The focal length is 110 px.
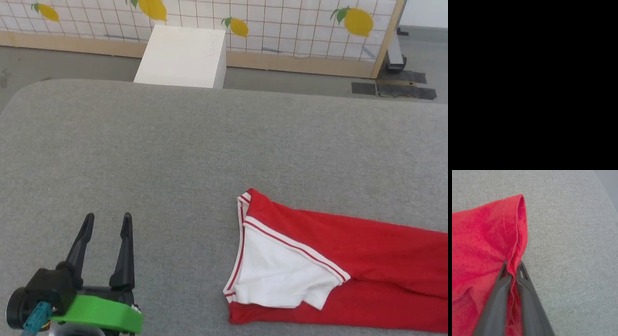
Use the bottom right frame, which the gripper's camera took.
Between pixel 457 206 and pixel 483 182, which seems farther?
pixel 483 182

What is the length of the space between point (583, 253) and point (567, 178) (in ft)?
0.475

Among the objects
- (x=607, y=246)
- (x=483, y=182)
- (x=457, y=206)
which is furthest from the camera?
(x=607, y=246)

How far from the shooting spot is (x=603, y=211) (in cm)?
22.1

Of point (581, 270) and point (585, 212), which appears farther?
point (585, 212)

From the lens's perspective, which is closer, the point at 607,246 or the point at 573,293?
the point at 573,293

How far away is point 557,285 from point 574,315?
0.044 metres

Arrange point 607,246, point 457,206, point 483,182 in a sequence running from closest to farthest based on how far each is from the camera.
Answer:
point 457,206
point 483,182
point 607,246

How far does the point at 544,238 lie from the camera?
0.574ft

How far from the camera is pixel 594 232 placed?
204mm

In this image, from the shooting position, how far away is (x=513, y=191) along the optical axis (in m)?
0.184

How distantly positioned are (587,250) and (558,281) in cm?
6.7

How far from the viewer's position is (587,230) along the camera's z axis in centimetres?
20.3

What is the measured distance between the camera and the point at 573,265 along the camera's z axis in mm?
181

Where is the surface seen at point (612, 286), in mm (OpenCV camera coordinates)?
(108, 48, 187)

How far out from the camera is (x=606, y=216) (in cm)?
22.0

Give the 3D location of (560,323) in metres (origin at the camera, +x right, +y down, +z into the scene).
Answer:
(0.033, 0.090, 0.156)

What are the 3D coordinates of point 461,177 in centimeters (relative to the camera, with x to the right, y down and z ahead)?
(-12.2, -12.8, 16.8)

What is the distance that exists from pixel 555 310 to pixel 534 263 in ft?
0.221

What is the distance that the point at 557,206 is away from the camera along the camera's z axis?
19.8cm

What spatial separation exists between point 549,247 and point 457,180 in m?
0.186

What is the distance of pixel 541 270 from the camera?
0.164 metres

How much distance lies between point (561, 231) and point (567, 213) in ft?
0.119
